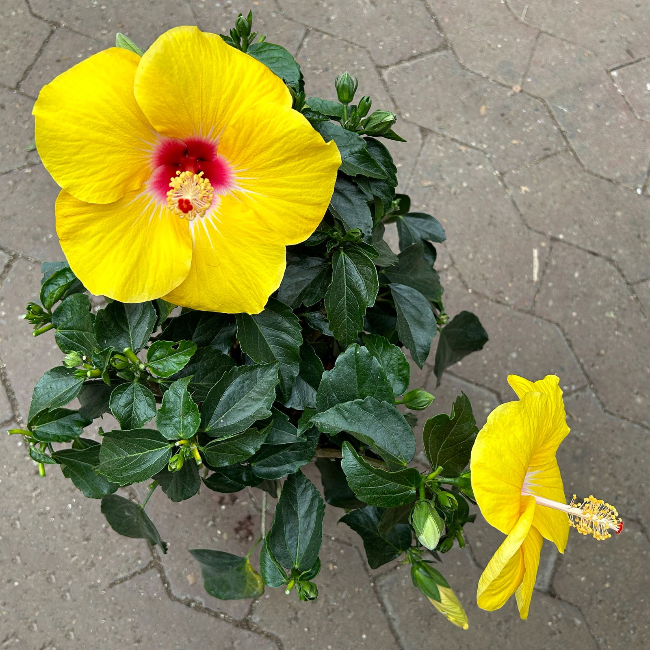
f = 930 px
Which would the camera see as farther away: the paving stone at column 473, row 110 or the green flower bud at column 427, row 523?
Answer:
the paving stone
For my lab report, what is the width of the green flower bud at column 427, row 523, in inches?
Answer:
about 0.6 inches
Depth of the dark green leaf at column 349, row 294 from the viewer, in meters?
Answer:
about 0.550 meters
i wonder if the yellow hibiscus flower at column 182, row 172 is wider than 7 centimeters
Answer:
yep
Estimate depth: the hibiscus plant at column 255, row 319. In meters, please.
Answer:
about 0.559 meters
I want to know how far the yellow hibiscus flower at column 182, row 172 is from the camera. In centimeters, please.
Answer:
about 50.7 centimeters
